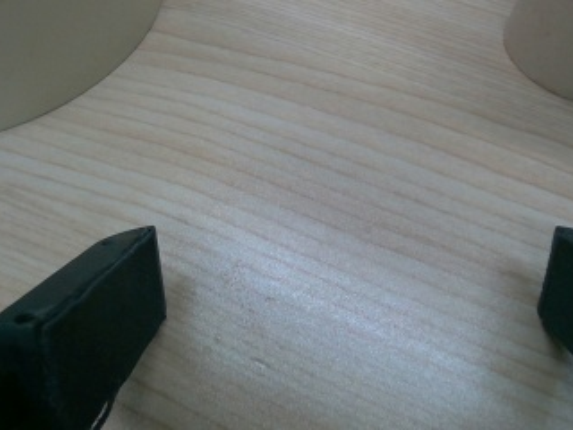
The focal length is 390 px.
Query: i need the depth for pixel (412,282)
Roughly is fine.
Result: Depth: 99 mm.
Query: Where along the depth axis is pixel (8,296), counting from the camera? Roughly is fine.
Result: Roughly 106 mm from the viewpoint.
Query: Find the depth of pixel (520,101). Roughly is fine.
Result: It's roughly 121 mm from the lens.
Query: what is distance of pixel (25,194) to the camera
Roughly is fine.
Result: It's about 119 mm away.
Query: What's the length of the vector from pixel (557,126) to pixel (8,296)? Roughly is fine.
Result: Somewhere around 166 mm.
